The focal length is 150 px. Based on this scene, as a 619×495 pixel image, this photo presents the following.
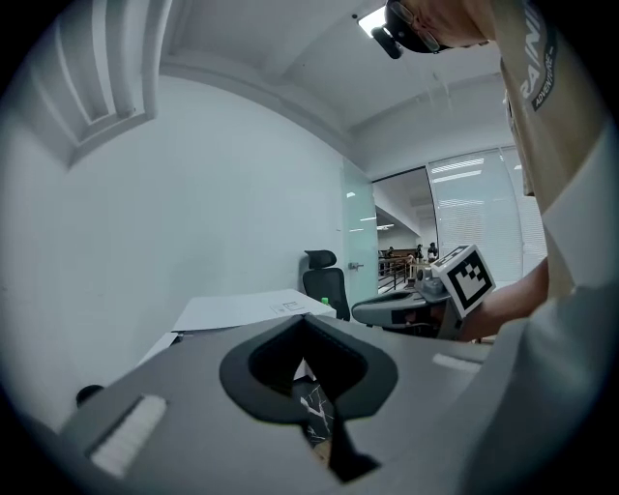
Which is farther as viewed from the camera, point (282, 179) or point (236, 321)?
point (282, 179)

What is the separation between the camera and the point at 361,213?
6.323 ft

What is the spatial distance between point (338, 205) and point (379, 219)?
2647mm

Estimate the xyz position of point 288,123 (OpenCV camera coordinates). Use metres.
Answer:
(-0.212, -1.278, 1.247)

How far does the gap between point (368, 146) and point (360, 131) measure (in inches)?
17.10

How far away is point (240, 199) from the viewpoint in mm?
932

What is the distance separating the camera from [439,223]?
1.53 meters

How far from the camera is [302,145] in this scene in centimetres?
134.8

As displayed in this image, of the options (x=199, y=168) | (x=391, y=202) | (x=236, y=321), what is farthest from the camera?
(x=391, y=202)

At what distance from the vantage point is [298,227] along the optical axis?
125.6 cm

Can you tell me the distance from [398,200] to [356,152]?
204.0 cm

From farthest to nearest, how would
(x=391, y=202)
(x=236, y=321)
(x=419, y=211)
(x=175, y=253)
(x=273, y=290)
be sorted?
(x=419, y=211) → (x=391, y=202) → (x=273, y=290) → (x=175, y=253) → (x=236, y=321)

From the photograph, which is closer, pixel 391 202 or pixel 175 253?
pixel 175 253

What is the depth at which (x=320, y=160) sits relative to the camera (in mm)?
1521

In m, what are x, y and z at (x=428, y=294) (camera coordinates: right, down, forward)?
(0.158, 0.064, 0.156)

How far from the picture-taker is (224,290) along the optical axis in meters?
0.83

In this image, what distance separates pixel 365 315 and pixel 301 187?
130.4 cm

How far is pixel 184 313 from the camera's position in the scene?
1.018 ft

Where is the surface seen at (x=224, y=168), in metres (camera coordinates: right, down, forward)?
(-0.580, -0.534, 0.856)

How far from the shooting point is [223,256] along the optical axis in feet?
2.78

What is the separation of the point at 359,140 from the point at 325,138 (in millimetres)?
933

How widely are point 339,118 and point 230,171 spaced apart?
8.037 ft

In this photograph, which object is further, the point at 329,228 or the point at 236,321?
the point at 329,228
